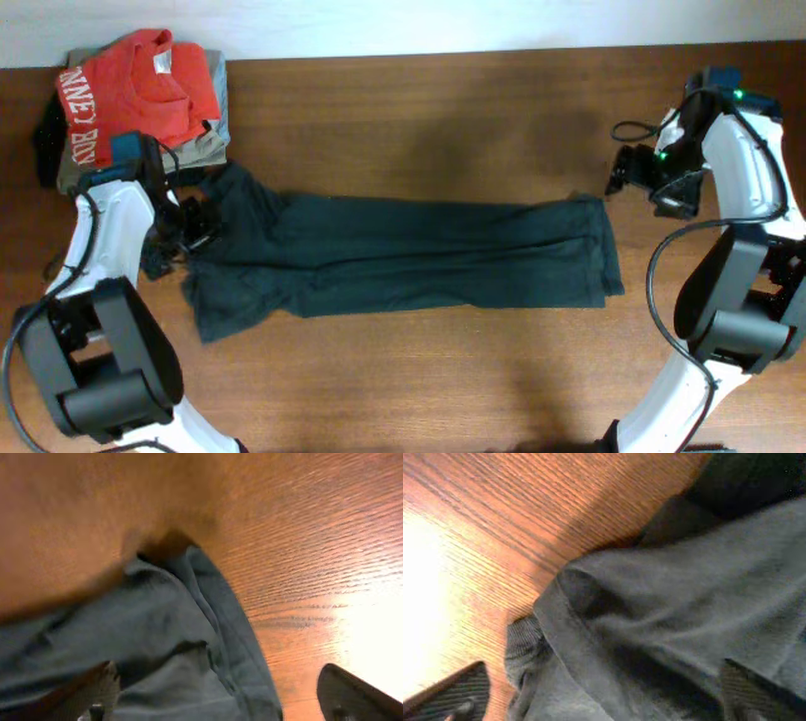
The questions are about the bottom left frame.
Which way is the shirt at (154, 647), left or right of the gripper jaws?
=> Left.
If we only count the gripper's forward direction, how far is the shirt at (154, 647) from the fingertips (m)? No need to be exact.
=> 0.09 m.
